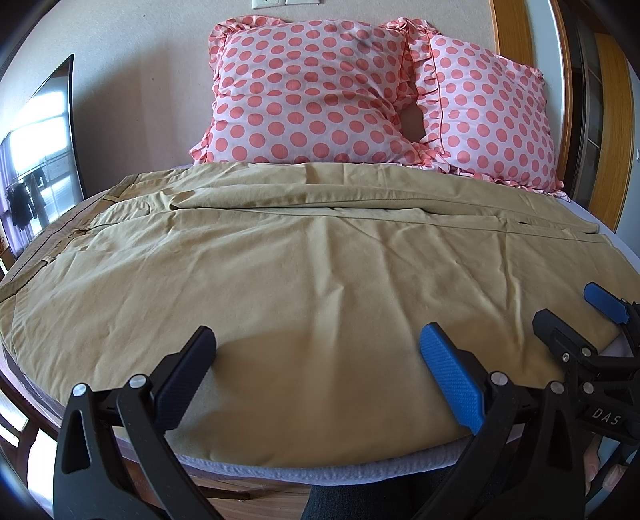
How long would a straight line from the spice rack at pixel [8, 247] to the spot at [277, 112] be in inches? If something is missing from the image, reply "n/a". n/a
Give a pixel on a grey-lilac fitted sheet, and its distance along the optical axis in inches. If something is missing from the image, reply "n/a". [320, 472], 2.6 in
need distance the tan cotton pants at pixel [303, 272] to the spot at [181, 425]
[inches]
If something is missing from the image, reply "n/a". 4.6
